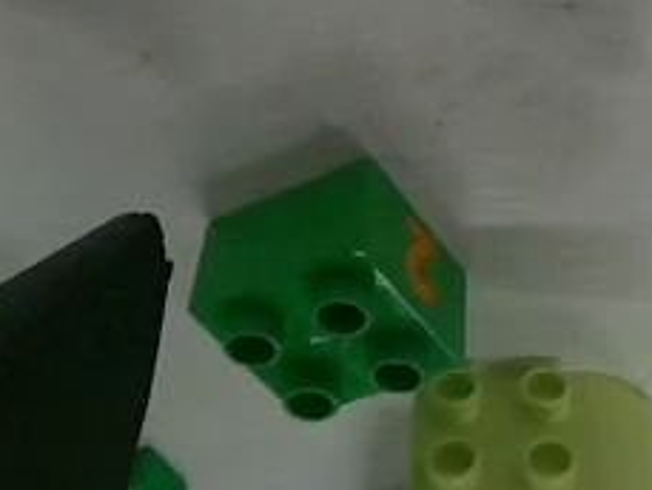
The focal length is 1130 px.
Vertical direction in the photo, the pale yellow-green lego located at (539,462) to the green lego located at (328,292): up.
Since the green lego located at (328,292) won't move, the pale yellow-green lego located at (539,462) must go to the left in the image to meet it.
